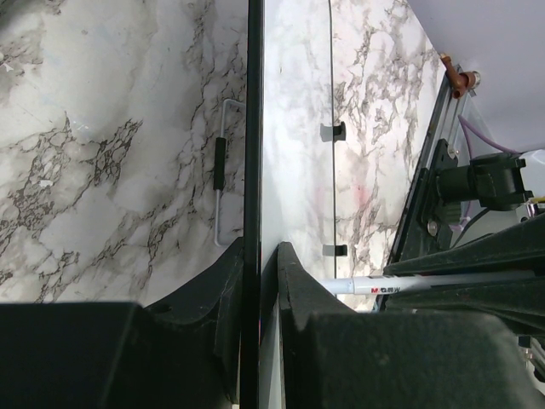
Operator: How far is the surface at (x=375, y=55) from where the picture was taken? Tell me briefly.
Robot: It's roughly 21.2 in from the lens.
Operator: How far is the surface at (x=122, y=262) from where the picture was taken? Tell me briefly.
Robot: It's roughly 10.7 in from the lens.
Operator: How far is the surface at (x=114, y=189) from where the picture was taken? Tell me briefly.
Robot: It's roughly 10.8 in from the lens.
